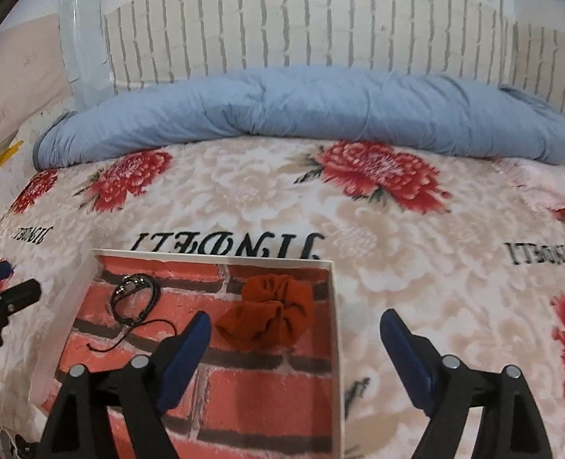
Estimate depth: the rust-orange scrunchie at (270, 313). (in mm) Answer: 182
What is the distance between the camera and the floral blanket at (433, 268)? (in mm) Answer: 251
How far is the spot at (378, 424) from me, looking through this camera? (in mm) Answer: 149
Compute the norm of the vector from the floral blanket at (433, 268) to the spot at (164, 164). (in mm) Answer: 575
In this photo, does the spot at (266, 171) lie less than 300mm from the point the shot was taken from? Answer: no
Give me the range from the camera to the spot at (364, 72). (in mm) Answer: 578
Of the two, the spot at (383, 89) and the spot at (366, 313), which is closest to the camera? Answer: spot at (366, 313)
